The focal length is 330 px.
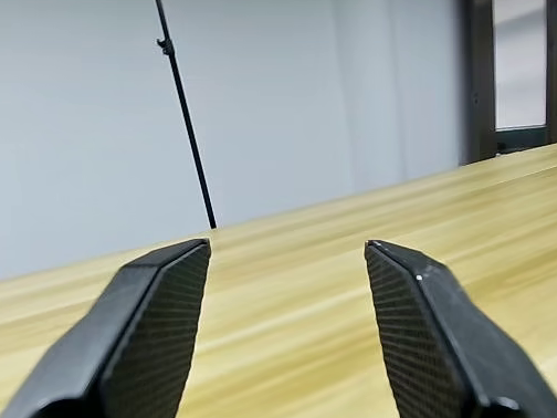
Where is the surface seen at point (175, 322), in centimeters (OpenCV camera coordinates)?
(-2.3, 2.6, 7.5)

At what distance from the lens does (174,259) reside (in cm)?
7.9

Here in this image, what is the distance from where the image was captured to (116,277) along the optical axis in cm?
7.1

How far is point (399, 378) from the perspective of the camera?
2.75 inches

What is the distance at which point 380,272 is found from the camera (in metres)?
0.084

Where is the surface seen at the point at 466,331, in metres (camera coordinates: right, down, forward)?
(0.032, 0.021, 0.054)

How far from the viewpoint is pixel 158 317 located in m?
0.067

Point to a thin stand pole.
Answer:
[181, 94]

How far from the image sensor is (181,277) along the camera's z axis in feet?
0.263

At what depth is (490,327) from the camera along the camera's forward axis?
2.19 inches

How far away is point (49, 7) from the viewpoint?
1.530 meters
